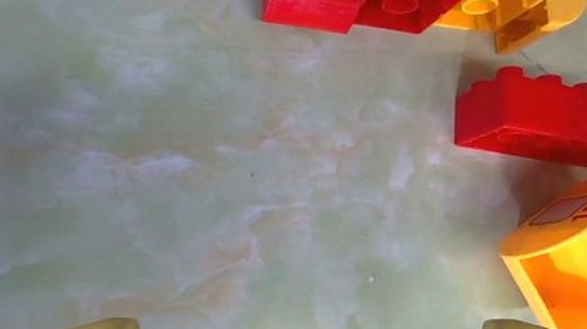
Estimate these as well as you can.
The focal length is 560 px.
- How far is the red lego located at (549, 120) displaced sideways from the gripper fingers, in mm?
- 79 millimetres to the right.
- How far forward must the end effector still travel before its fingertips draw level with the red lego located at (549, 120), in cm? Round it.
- ~10 centimetres.
